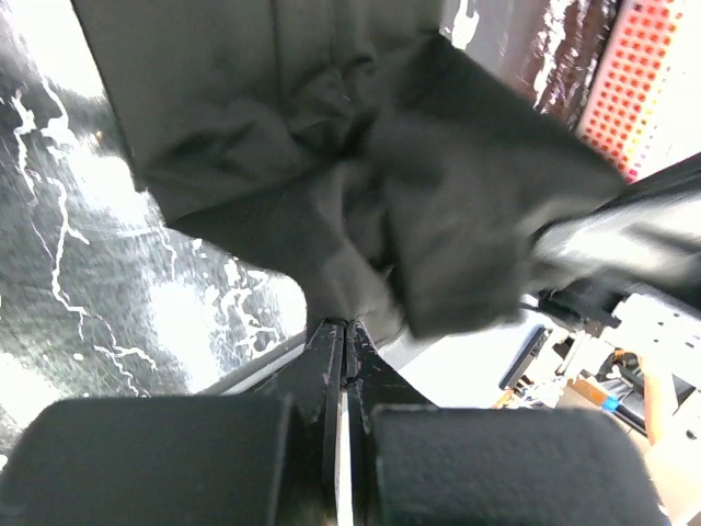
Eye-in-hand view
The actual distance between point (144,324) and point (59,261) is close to 6.2 centimetres.
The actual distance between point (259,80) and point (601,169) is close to 16.7 centimetres.
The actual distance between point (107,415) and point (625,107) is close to 55.5 centimetres.
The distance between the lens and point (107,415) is 3.3 centimetres.
